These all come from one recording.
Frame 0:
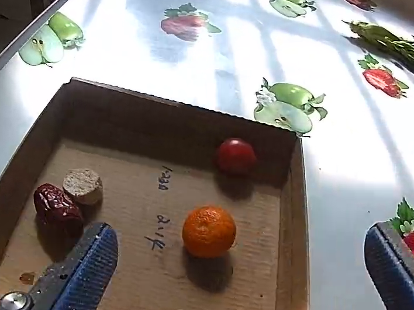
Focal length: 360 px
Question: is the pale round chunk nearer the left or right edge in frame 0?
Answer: left

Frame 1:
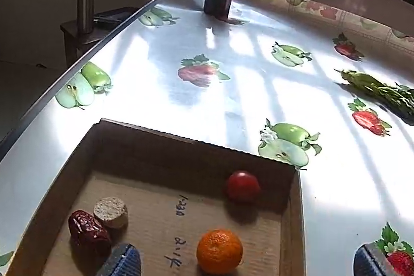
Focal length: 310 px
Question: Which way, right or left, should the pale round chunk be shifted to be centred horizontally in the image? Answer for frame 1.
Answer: right

